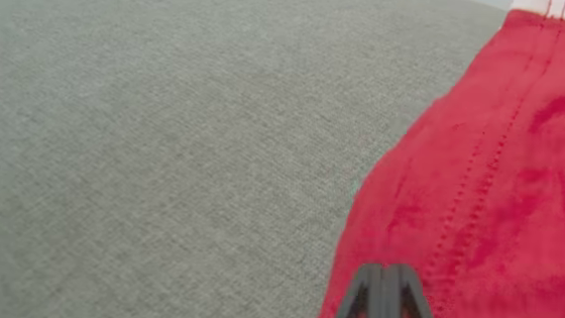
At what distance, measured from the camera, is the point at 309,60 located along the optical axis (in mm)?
237

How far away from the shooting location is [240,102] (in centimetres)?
21.5

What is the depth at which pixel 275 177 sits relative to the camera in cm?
17.6

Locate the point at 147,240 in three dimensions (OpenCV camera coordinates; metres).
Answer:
(-0.041, 0.025, 0.158)

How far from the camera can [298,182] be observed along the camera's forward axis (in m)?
0.173

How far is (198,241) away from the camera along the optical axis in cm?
15.6

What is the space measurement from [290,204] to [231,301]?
40mm

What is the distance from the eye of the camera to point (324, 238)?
0.485ft

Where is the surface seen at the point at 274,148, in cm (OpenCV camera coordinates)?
(-0.4, -0.3, 18.9)

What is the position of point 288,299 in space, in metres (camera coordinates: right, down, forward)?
(0.000, 0.038, 0.133)

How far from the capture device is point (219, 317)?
0.133 metres

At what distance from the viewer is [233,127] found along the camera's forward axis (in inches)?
7.90

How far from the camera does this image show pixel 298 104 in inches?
8.32
